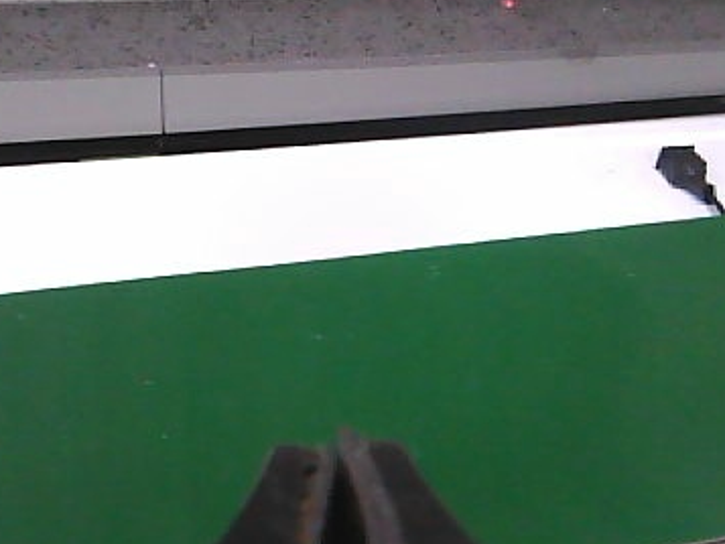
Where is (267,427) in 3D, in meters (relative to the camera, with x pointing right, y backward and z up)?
(-0.032, -0.336, -0.053)

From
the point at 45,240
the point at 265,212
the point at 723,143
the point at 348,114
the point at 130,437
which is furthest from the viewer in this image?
the point at 723,143

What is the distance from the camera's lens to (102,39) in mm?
509

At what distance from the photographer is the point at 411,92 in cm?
57.3

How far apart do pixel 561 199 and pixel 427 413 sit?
256mm

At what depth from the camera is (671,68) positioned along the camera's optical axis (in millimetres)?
598

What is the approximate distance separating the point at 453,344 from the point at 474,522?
79 millimetres

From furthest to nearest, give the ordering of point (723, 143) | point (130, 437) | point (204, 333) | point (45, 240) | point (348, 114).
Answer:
point (723, 143) → point (348, 114) → point (45, 240) → point (204, 333) → point (130, 437)

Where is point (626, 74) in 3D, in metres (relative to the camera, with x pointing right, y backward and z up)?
(0.154, -0.595, 0.116)

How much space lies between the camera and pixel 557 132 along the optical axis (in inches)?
24.56

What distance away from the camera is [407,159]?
0.586 metres

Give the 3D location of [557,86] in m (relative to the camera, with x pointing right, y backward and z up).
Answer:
(0.114, -0.591, 0.108)

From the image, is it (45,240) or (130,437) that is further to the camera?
(45,240)

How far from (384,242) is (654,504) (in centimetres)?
23.3

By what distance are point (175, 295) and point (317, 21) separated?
21.3 cm

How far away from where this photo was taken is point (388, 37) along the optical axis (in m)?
0.543

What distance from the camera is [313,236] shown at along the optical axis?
52.3 cm

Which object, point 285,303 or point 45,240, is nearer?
point 285,303

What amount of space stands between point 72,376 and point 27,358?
0.018 m

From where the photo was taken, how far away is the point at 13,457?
1.037 ft

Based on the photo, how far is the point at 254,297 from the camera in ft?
1.258

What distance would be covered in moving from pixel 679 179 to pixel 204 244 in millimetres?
276

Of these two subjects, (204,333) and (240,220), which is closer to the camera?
(204,333)
